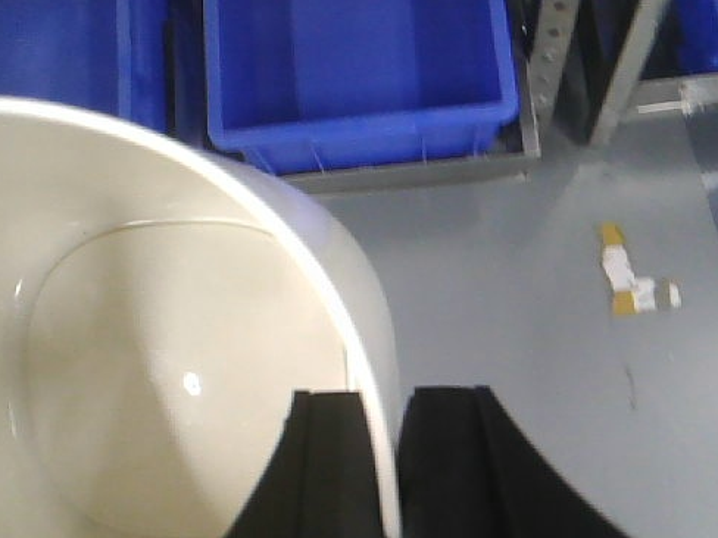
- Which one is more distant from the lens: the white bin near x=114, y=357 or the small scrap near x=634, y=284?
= small scrap
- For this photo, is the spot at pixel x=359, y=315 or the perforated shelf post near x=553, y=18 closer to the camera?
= spot at pixel x=359, y=315
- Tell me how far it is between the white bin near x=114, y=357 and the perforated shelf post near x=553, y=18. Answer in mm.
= 818
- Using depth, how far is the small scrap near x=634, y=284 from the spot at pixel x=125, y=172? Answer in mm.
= 973
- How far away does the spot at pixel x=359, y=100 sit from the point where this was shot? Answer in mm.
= 1091
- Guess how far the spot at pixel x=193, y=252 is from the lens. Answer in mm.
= 181
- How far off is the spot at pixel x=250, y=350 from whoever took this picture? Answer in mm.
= 184
